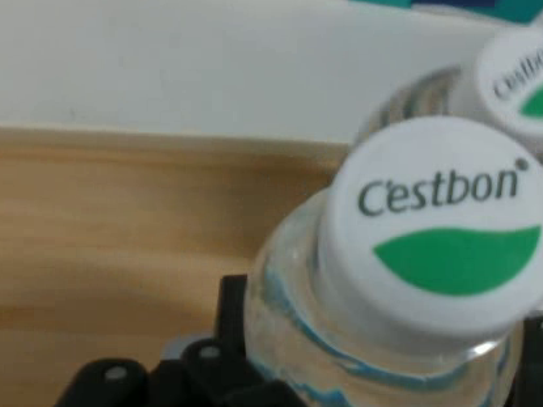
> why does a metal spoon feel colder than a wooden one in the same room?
metal conducts heat away from your hand faster than wood does.
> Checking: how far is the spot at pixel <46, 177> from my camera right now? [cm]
38.0
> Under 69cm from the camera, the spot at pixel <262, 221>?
yes
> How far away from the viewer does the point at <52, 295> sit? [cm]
36.4
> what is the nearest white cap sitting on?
it's on top of a clear bottle.
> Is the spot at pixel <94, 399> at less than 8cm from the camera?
no
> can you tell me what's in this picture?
a close view of two clear c'estbon bottles with white caps, with a wooden surface, a white panel and black gripper parts around them.
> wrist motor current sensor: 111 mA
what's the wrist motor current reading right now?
111 mA
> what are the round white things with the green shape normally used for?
sealing the drink inside
